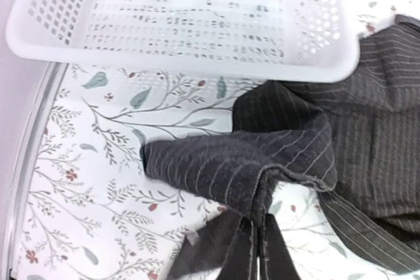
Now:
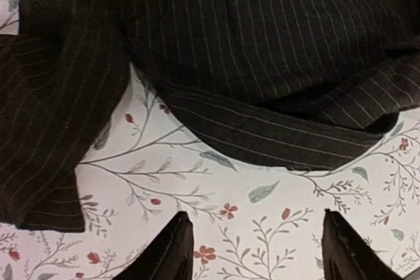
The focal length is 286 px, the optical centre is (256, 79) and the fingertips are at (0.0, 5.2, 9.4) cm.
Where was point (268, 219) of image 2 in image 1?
out of view
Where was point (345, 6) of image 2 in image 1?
out of view
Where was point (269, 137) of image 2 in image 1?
[376, 245]
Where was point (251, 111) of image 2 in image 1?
[373, 226]
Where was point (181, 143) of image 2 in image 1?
[321, 233]
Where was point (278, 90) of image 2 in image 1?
[387, 211]
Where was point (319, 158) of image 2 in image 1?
[396, 265]
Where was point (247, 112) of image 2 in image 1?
[370, 226]
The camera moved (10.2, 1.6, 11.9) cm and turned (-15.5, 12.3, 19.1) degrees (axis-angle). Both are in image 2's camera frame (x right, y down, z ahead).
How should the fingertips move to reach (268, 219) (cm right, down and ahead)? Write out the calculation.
In image 1: out of view, so can't triangulate
Estimated depth ~ 23.6 cm
Right of the camera ~ 1.0 cm
Down from the camera ~ 12.6 cm
From the fingertips = (right, down, depth) - fingertips = (1.0, 12.6, 23.6) - (0.0, 5.2, 9.4) = (1.0, 7.4, 14.2) cm
Would closing now pinch that exact spot? no
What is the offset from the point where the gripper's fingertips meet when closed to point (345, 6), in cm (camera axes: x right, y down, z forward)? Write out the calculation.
In image 1: out of view, so can't triangulate
Estimated depth ~ 28.2 cm
Right of the camera ~ 9.3 cm
Down from the camera ~ -7.6 cm
From the fingertips = (right, down, depth) - fingertips = (9.3, -7.6, 28.2) - (0.0, 5.2, 9.4) = (9.3, -12.8, 18.8) cm
Would closing now pinch that exact spot? no
